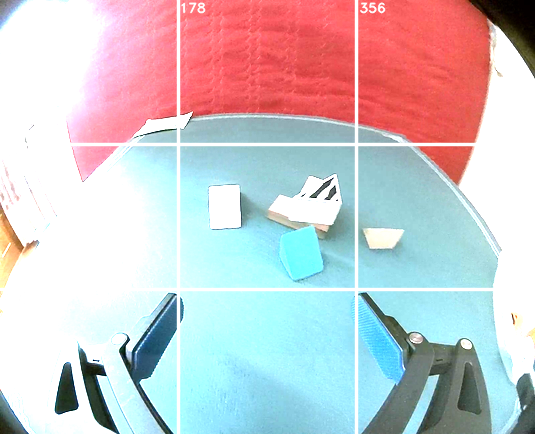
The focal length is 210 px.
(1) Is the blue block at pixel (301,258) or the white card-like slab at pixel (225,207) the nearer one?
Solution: The blue block.
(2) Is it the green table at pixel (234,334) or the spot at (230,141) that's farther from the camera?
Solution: The spot at (230,141).
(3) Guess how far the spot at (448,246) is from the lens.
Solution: 0.218 meters.
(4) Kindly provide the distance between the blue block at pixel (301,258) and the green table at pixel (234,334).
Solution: 0.087 meters.
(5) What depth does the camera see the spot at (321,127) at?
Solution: 0.465 meters.
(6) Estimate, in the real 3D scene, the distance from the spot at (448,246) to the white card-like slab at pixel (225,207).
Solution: 0.312 meters.
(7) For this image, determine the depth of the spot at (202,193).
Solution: 0.264 meters.
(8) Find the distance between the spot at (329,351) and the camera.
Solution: 0.138 meters.
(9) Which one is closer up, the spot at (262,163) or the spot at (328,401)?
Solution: The spot at (328,401).
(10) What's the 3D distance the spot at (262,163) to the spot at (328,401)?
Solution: 0.320 meters.
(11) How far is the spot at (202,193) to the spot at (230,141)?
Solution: 0.166 meters.
